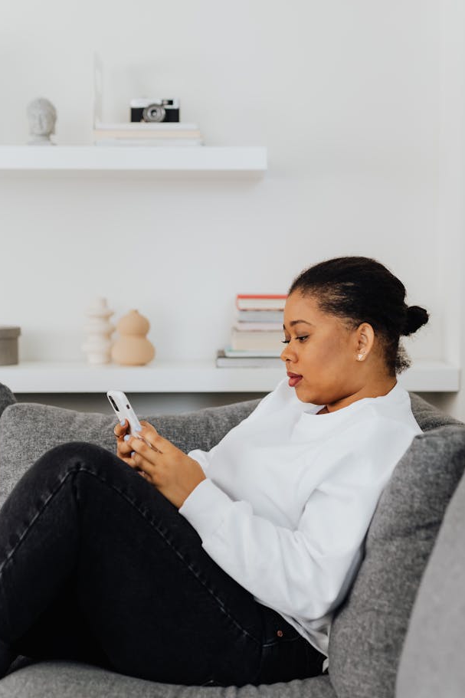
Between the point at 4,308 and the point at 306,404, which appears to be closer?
the point at 306,404

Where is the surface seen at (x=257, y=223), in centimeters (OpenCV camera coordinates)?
(8, -41, 277)

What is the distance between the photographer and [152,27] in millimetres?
2718

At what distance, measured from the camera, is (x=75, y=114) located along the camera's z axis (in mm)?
2742

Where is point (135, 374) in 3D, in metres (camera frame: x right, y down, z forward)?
(-0.28, 0.07, 2.51)

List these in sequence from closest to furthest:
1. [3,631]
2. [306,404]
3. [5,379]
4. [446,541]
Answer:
1. [446,541]
2. [3,631]
3. [306,404]
4. [5,379]

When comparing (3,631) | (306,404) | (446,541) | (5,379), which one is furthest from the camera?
(5,379)

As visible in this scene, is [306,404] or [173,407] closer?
[306,404]

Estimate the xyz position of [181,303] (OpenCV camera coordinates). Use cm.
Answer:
(-16, -15, 279)

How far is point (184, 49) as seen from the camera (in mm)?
2728

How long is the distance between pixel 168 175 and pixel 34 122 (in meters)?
0.43

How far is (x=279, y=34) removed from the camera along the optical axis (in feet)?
8.95

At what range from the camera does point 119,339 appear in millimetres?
2631

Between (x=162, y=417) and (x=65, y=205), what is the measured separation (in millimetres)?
1091

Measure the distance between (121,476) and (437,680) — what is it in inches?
24.1

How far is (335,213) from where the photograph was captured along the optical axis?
277cm

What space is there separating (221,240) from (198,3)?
75 centimetres

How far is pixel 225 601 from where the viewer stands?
1372 mm

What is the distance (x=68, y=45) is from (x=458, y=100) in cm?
123

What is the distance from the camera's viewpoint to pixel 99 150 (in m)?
2.48

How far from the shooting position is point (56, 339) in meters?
2.80

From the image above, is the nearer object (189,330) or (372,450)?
(372,450)

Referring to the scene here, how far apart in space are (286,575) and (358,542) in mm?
125
